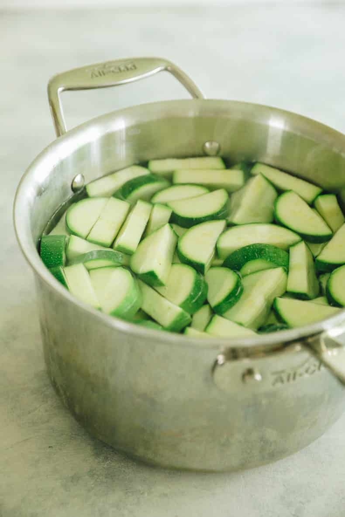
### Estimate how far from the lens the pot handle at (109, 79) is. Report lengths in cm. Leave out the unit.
69

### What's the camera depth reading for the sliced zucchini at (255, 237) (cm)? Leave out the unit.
68

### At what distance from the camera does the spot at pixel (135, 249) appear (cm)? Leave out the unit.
67

